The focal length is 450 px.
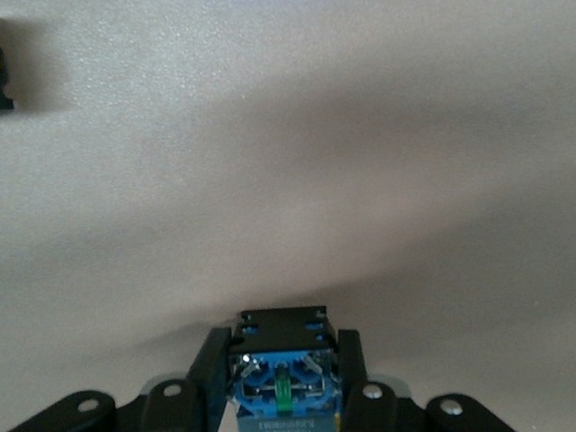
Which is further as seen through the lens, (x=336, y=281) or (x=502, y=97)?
(x=336, y=281)

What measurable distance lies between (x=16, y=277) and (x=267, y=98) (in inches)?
4.49

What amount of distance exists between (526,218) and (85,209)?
159 millimetres

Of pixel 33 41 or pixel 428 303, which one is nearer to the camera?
pixel 33 41

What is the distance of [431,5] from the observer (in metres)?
0.140

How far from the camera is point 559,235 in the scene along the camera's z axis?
0.160 m

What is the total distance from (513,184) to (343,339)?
0.081 meters

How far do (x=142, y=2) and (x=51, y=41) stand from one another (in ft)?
0.107

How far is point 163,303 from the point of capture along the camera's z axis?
0.571 feet

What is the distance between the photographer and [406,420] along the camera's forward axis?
113mm

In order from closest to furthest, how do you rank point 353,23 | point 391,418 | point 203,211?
point 391,418 → point 353,23 → point 203,211

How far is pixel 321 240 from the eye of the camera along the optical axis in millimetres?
164

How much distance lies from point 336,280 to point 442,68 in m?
0.084

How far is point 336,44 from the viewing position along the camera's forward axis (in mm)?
145

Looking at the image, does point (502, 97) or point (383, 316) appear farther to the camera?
point (383, 316)

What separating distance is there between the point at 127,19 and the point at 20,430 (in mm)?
118

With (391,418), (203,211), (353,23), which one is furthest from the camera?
(203,211)

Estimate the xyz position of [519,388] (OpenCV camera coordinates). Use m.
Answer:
(0.094, 0.070, 0.179)

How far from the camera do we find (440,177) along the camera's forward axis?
15.6 centimetres

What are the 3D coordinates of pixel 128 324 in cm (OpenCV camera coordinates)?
(-6.0, 4.1, 17.7)

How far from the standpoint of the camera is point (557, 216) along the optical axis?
15.8 centimetres

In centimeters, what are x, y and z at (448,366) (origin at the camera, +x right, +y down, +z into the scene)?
(6.4, 6.0, 17.7)

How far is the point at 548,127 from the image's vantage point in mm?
149
